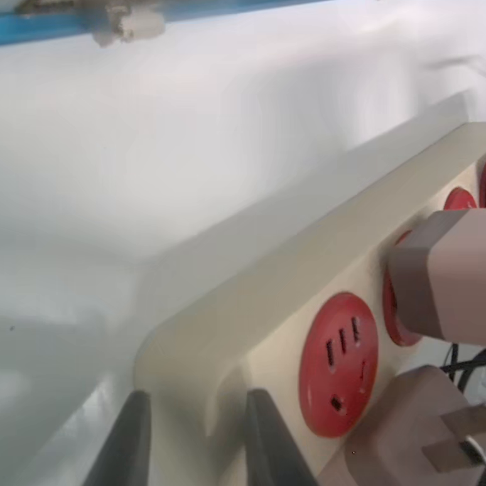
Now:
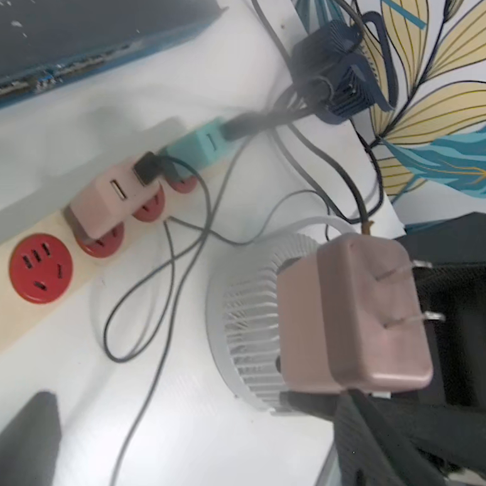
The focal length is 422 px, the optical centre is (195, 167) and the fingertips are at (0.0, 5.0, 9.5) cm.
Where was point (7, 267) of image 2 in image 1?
[300, 352]
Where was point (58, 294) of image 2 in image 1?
[350, 424]
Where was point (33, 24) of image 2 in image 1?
out of view
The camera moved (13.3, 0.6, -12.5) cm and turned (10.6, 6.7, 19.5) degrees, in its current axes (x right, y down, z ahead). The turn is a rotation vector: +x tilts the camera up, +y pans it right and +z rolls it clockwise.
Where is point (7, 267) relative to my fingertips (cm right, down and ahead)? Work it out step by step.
Same point in image 1: (300, 352)
Lens distortion: small
With the camera's turn undone = (300, 352) rotated by (-10.6, -6.7, -19.5) degrees = (329, 403)
Parallax in x = 329 - 7 = 322 px
Pixels from centre = 329 - 195 = 134 px
Depth = (focal length * move right - pixels from centre * move ahead) / parallax = (422 * 13.3 - 134 * (-12.5)) / 322 = (5612.6 - (-1675)) / 322 = 7287.6 / 322 = 22.6 cm
Right of the camera: about -10.0 cm
Down from the camera: about 5.0 cm
From the fingertips = (right, down, depth) - fingertips = (-10.0, 5.0, 22.6) - (0.0, 5.0, 9.5) = (-10.0, 0.0, 13.1) cm
Would closing now pinch that exact spot? no
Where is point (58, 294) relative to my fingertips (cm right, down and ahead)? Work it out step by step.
Same point in image 1: (350, 424)
Lens distortion: small
With the camera's turn undone = (350, 424) rotated by (-10.6, -6.7, -19.5) degrees = (408, 459)
Parallax in x = 408 - 58 = 350 px
Pixels from centre = 408 - 195 = 213 px
Depth = (focal length * move right - pixels from centre * move ahead) / parallax = (422 * 13.3 - 213 * (-12.5)) / 350 = (5612.6 - (-2662.5)) / 350 = 8275.1 / 350 = 23.6 cm
Right of the camera: about -7.6 cm
Down from the camera: about 6.7 cm
From the fingertips = (right, down, depth) - fingertips = (-7.6, 6.7, 23.6) - (0.0, 5.0, 9.5) = (-7.6, 1.7, 14.1) cm
Would closing now pinch that exact spot? no
